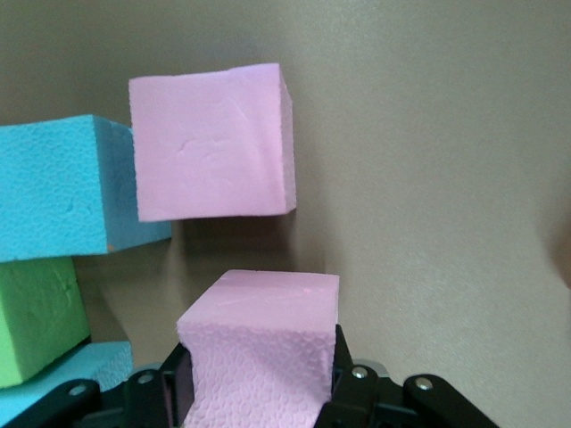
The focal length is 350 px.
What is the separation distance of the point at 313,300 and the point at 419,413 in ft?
0.187

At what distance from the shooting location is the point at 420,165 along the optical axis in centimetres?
18.7

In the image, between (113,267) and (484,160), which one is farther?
(113,267)

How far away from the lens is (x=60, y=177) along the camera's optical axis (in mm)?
144

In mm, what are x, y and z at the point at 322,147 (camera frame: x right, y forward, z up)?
(19, 192, 38)

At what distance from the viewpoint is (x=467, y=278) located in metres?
0.188

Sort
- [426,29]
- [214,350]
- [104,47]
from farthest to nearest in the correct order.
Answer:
1. [104,47]
2. [426,29]
3. [214,350]

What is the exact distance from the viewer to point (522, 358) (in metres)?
0.187

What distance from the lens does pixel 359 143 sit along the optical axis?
0.190 meters

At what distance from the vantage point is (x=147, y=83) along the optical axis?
13.9 centimetres

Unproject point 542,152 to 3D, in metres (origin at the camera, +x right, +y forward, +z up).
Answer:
(0.134, 0.180, 0.033)

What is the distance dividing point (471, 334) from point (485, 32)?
162 mm

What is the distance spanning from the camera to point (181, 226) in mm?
204

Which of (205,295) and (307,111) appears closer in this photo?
(205,295)

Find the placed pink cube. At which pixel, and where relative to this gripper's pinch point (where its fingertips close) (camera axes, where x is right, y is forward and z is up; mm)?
(212,144), offset (-19, -27, 88)

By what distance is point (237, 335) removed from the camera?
0.406ft

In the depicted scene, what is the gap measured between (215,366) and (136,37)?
18.6cm

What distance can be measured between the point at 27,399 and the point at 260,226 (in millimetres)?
135
